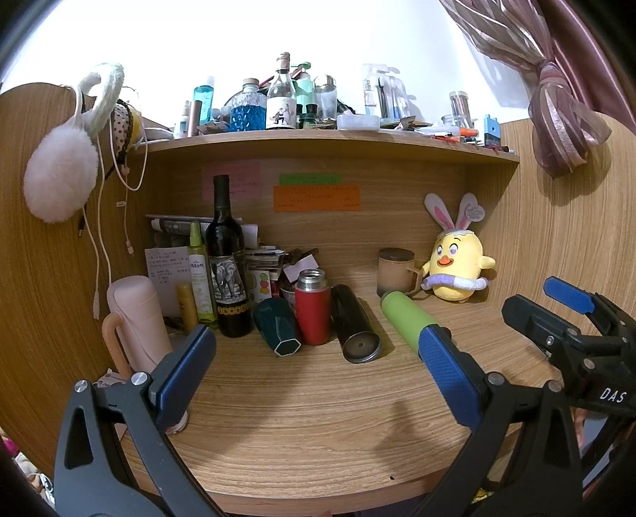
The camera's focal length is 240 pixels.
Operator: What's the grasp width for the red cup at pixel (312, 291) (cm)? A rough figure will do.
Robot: 6 cm.
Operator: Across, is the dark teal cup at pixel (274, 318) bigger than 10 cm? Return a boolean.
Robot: False
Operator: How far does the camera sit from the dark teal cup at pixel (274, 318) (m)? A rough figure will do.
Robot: 0.39 m.
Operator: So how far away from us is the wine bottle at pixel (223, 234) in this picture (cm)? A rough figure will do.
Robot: 39 cm.
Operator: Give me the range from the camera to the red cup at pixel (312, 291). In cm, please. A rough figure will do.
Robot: 38 cm.
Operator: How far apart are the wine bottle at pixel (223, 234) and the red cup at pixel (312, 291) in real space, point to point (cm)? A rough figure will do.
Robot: 18 cm.
